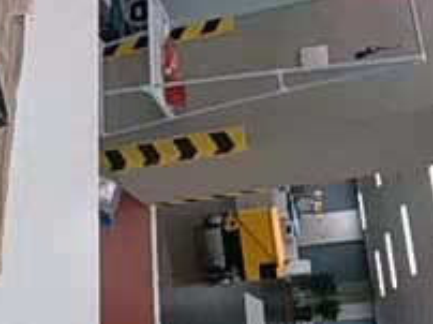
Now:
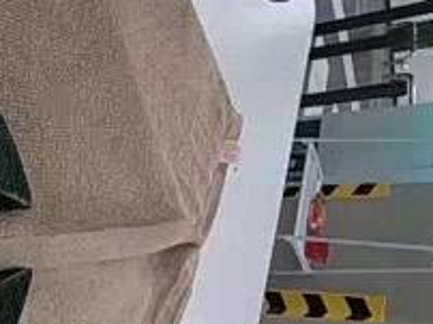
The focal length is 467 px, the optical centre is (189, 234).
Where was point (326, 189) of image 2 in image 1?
[175, 33]
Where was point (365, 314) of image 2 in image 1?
[229, 145]
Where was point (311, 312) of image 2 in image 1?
[183, 155]
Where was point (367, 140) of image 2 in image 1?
out of view
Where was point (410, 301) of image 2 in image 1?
[264, 125]
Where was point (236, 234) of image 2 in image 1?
[57, 74]
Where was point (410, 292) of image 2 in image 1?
[263, 117]
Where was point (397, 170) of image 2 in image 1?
[238, 1]
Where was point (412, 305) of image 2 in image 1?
[267, 128]
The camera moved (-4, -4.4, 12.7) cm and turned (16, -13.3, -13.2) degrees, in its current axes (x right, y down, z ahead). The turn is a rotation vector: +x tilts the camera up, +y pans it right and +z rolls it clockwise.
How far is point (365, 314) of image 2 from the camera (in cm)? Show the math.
In image 1: (229, 145)
Lens distortion: small
With the camera's turn undone = (229, 145) rotated by (-16, 13.3, 13.2) degrees = (346, 300)
Parallax in x = 346 - 365 = -19 px
Pixels from centre = 346 - 189 = 157 px
Depth = (focal length * move right - pixels from centre * move ahead) / parallax = (467 * (-4) - 157 * 12.7) / (-19) = (-1868 - 1993.9) / (-19) = -3861.9 / (-19) = 203.3 cm
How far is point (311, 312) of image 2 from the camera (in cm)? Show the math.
In image 1: (183, 155)
Lens distortion: small
With the camera's turn undone = (183, 155) rotated by (-16, 13.3, 13.2) degrees = (296, 299)
Parallax in x = 296 - 311 = -15 px
Pixels from centre = 296 - 189 = 107 px
Depth = (focal length * move right - pixels from centre * move ahead) / parallax = (467 * (-4) - 107 * 12.7) / (-15) = (-1868 - 1358.9) / (-15) = -3226.9 / (-15) = 215.1 cm
